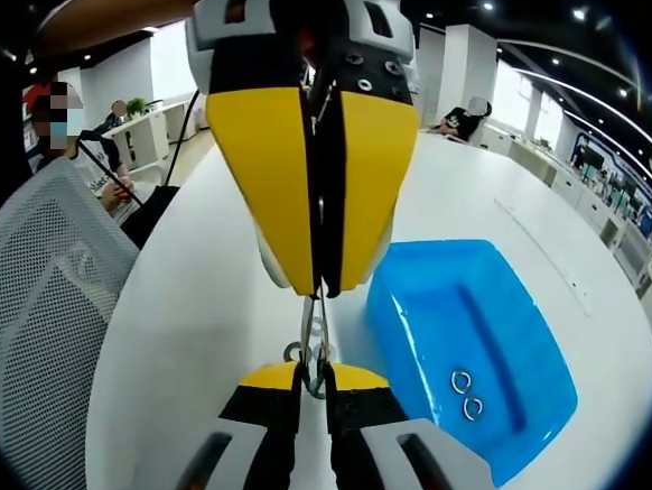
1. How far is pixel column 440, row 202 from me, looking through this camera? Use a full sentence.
Seen from the camera, pixel column 440, row 202 lies at a depth of 33.7 centimeters.
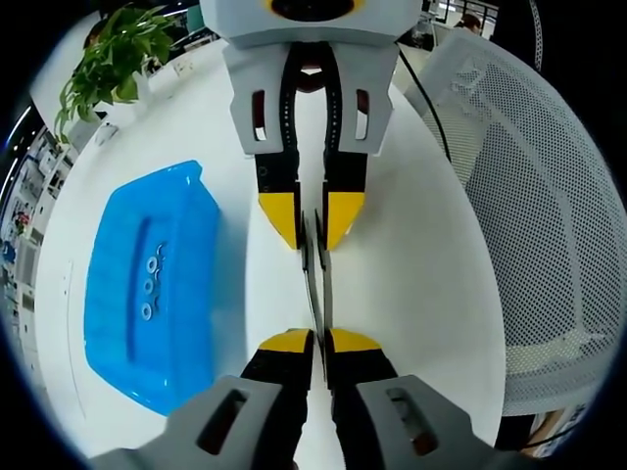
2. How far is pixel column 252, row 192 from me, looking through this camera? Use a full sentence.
Seen from the camera, pixel column 252, row 192 lies at a depth of 17.2 centimeters.
